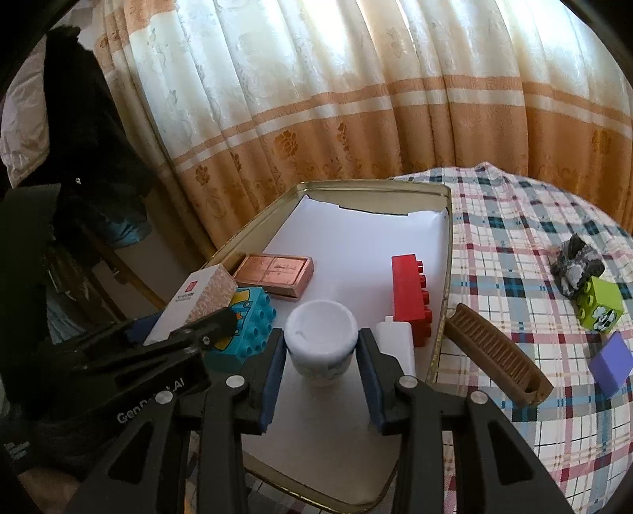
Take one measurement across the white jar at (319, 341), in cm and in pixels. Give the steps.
Physical size: about 3.2 cm
Endpoints: (284, 330), (353, 352)
Size in the image = sqrt((353 - 284)^2 + (352 - 330)^2) = 72 px
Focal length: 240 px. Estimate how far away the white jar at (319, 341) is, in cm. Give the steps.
Depth = focal length * physical size / size in the image = 240 * 3.2 / 72 = 10.7 cm
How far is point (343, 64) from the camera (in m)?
0.447
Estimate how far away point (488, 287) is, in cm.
17.5
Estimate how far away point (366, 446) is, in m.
0.107
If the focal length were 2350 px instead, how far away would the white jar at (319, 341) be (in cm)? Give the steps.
Depth = focal length * physical size / size in the image = 2350 * 3.2 / 72 = 104.4 cm
